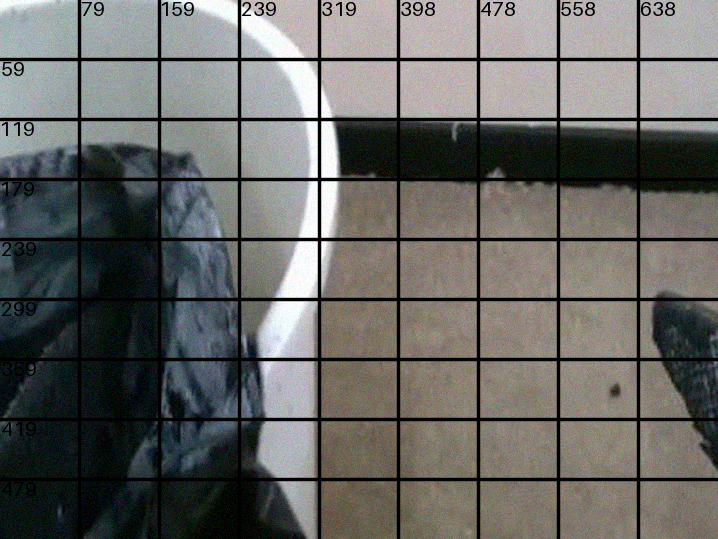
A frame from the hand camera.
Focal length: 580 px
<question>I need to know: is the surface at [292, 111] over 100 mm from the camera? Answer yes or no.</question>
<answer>Yes</answer>
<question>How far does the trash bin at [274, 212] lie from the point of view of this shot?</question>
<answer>306 mm</answer>
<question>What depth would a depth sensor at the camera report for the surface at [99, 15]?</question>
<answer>297 mm</answer>
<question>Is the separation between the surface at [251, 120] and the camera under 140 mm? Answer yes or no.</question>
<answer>No</answer>
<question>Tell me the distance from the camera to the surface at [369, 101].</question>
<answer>611 mm</answer>
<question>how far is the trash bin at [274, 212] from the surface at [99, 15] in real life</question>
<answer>120 mm</answer>
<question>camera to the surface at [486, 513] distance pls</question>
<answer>429 mm</answer>
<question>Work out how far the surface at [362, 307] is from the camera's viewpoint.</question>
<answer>545 mm</answer>
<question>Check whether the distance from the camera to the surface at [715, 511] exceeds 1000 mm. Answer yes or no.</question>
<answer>No</answer>
